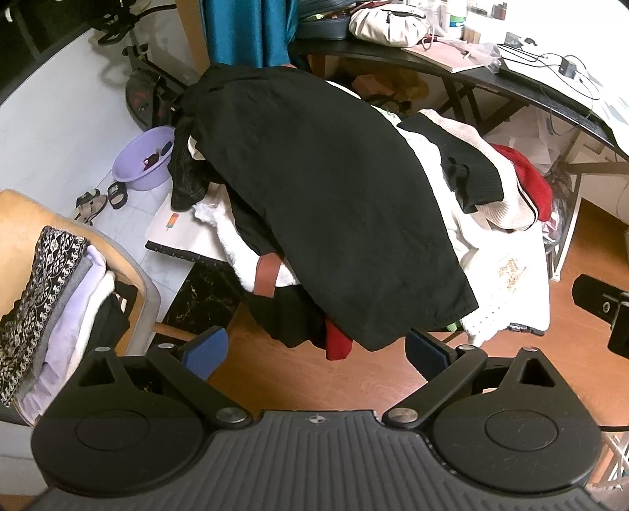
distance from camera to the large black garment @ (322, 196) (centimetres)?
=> 44.1 cm
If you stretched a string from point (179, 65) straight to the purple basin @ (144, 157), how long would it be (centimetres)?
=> 63.7 cm
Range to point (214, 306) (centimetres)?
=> 109.3 cm
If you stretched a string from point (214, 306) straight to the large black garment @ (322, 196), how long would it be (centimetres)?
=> 81.3 cm
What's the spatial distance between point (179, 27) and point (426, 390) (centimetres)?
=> 196.4 cm
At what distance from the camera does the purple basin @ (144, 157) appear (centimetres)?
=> 149.1 cm
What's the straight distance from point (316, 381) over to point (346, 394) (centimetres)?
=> 11.2 cm
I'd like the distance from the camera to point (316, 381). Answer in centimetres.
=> 96.1 cm
